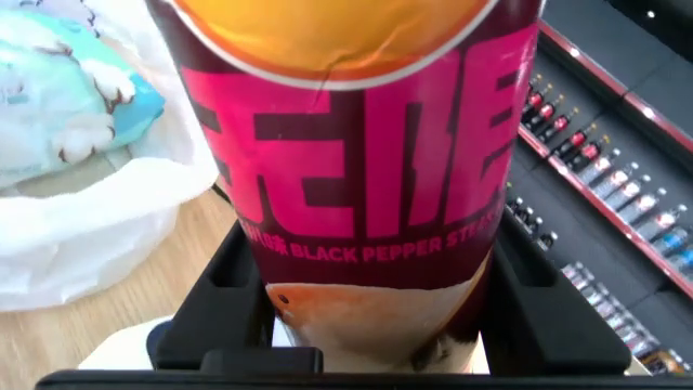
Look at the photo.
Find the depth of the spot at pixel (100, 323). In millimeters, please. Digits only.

214

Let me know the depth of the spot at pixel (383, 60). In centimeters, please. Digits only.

4.6

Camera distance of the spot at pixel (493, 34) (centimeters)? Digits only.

4.8

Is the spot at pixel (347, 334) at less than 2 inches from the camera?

no

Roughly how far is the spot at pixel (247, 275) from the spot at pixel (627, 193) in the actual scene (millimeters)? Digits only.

2057

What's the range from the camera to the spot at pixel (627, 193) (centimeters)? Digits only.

165.1

